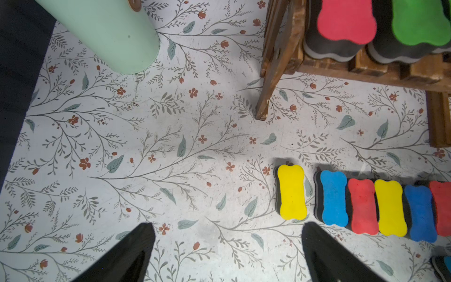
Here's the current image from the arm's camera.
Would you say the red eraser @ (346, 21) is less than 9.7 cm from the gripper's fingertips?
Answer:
No
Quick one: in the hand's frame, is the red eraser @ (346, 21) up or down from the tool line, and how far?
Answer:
10.6 cm up
